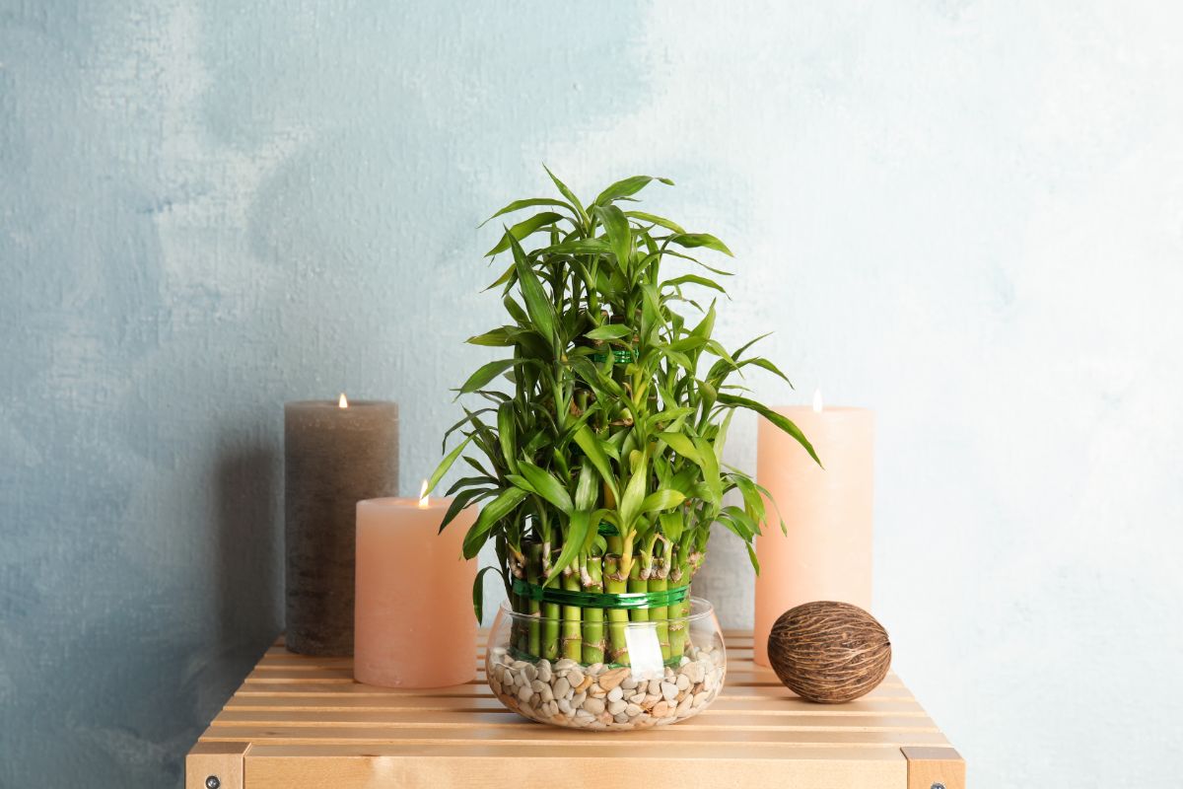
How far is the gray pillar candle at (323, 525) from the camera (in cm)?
93.4
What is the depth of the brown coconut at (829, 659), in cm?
81.3
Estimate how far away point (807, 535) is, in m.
0.908
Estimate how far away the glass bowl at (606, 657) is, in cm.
75.1
